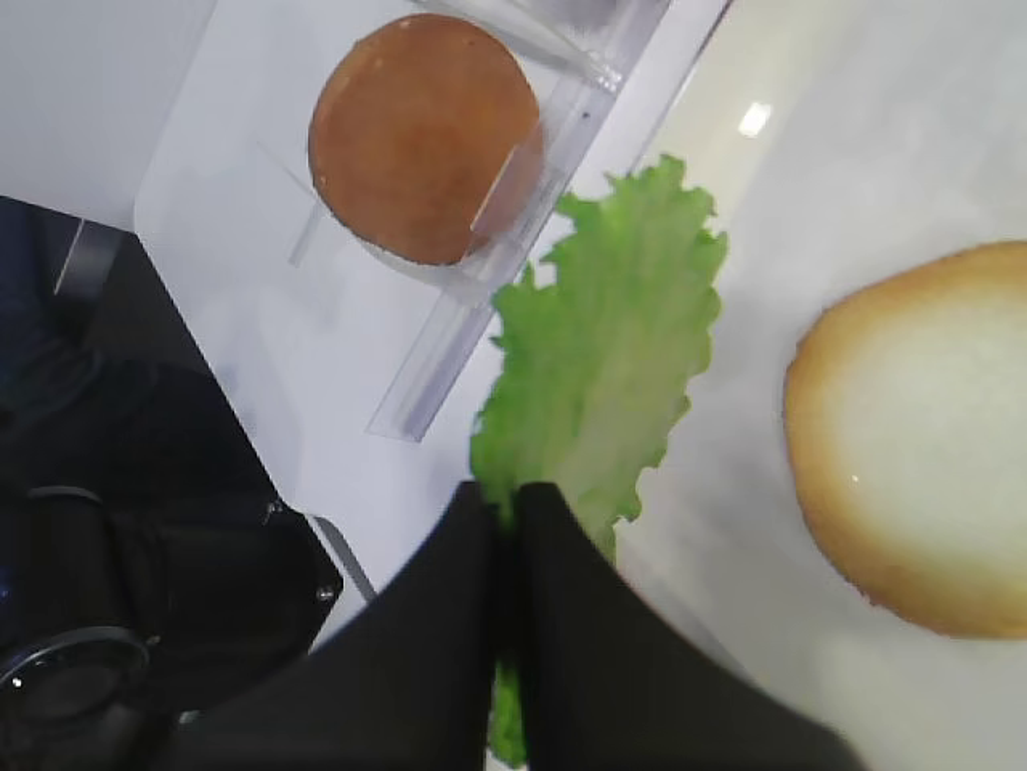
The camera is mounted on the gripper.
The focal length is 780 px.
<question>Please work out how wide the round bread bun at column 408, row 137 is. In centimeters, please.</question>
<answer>9</answer>
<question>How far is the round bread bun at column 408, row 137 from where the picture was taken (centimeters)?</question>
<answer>30</answer>
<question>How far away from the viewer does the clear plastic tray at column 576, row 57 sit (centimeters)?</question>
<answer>34</answer>
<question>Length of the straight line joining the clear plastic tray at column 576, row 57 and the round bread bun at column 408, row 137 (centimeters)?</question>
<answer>9</answer>
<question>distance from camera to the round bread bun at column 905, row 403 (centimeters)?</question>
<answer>20</answer>
